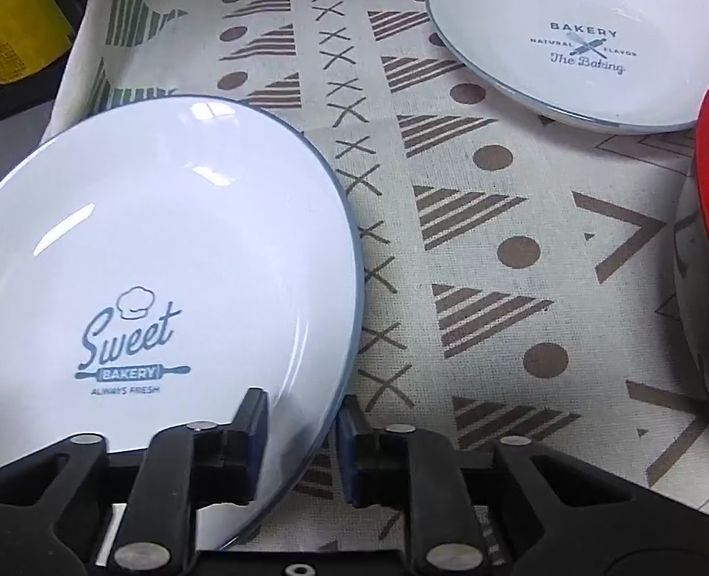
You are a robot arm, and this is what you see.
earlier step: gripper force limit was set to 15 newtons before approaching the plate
Prompt: What depth would a depth sensor at the camera report for the surface at (301, 489)?
Response: 17.4 cm

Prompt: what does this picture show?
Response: a black gripper is reaching over the edge of a white plate with a blue-grey rim, set on a patterned cloth with another white dish nearby.

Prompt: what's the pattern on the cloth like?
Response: it has striped triangles, dots, crosses and v-shaped marks, mostly in brown.

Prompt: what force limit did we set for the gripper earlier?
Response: 15 newtons

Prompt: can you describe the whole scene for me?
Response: two white dishes with blue-grey rims and bakery-themed printing sit on a light cloth covered in geometric shapes. a black two-fingered gripper is at the bottom, by the edge of the nearer one. part of something red and patterned shows at the right edge, and something yellow is in the top left corner.

